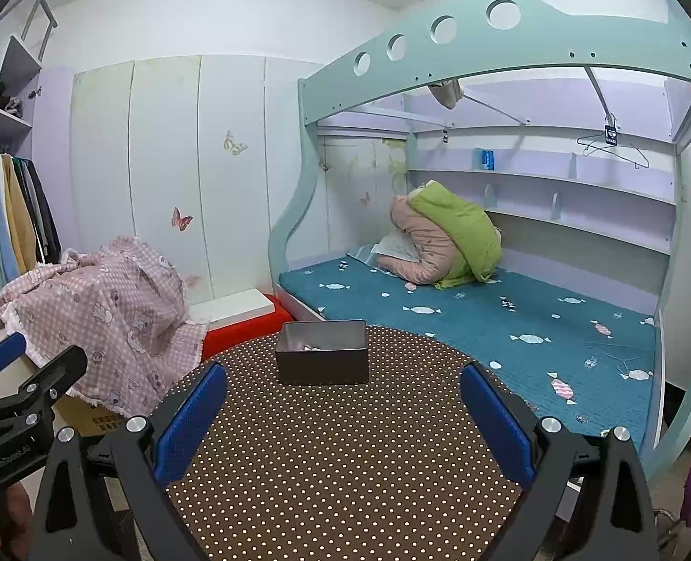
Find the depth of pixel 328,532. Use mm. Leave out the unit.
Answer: 208
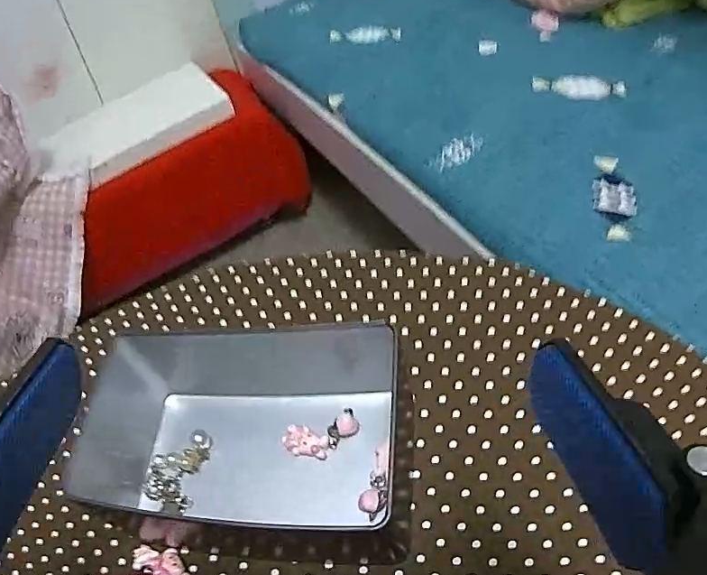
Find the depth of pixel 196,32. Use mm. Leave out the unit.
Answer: 1314
